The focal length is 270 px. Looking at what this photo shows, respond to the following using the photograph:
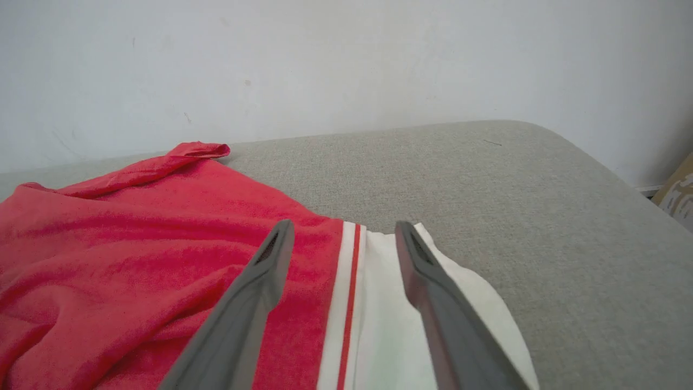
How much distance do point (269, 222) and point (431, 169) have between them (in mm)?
169

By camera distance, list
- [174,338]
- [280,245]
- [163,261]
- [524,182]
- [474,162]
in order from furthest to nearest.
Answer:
1. [474,162]
2. [524,182]
3. [163,261]
4. [174,338]
5. [280,245]

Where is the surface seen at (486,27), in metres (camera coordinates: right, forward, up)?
(0.218, 0.398, 0.254)

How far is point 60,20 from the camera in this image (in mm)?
361

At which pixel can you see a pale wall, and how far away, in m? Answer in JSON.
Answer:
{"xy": [324, 54], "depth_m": 0.414}

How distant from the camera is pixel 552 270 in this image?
0.580ft

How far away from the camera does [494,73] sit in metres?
0.444

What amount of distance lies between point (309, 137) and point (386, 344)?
0.288 metres

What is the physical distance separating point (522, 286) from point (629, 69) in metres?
0.560

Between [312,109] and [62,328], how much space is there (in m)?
0.415

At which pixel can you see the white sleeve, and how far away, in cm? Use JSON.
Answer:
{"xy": [390, 325], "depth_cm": 14.7}

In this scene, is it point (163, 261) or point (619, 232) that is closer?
point (163, 261)

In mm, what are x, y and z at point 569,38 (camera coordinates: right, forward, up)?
(364, 410, 251)

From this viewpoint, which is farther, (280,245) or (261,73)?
(261,73)

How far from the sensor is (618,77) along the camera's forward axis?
1.489ft

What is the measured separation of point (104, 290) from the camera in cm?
16.7

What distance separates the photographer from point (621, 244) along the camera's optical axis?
19.4cm

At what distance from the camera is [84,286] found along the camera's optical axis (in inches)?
6.70

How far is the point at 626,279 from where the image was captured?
0.559 ft
